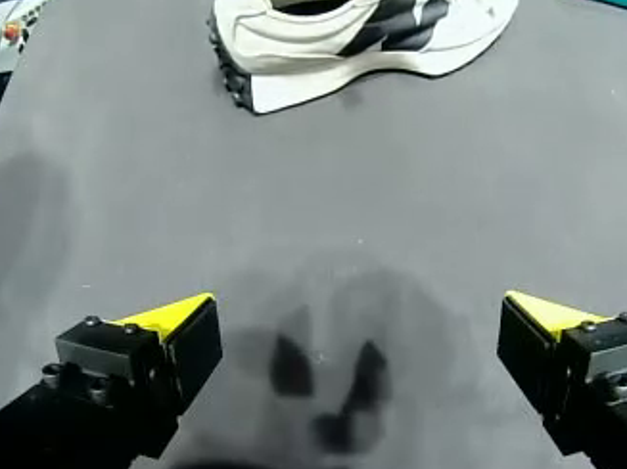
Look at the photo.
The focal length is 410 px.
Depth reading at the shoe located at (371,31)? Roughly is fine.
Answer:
The depth is 26 cm.
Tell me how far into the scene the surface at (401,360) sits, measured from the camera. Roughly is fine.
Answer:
Depth: 26 cm.
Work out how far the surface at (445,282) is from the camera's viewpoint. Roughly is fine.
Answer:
27 cm.
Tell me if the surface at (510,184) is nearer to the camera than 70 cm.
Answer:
yes
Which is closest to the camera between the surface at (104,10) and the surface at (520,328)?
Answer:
It's the surface at (520,328).
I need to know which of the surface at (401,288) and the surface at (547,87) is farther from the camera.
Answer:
The more distant is the surface at (547,87).
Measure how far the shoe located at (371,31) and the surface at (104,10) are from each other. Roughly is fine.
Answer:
roughly 29 cm
